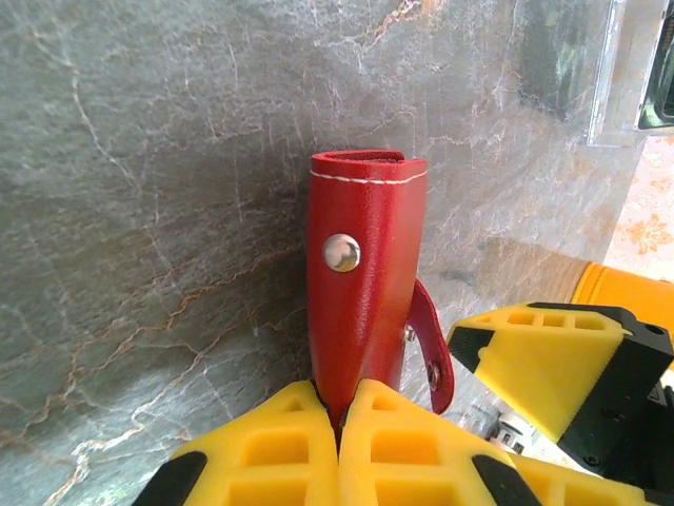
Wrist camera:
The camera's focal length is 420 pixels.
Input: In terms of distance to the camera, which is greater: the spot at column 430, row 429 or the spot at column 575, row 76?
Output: The spot at column 575, row 76
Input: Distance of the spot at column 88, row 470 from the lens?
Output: 8.8 centimeters
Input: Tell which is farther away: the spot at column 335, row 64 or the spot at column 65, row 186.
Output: The spot at column 335, row 64
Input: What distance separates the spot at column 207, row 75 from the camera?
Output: 8.1 centimeters
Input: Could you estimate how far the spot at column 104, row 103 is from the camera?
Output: 7.0 centimeters
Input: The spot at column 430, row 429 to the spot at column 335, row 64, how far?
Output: 8.6 centimeters
